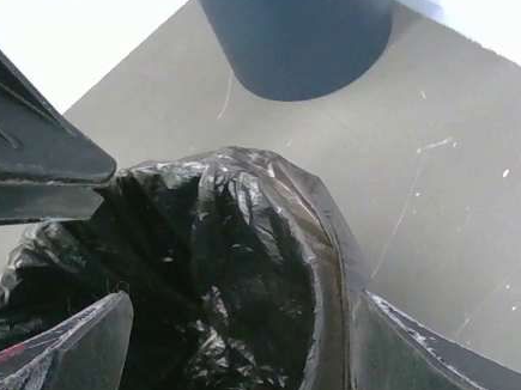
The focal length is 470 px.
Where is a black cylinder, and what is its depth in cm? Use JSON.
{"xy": [300, 16], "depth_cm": 49.1}
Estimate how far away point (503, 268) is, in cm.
45.1
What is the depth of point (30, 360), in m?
0.089
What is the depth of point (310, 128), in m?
0.585
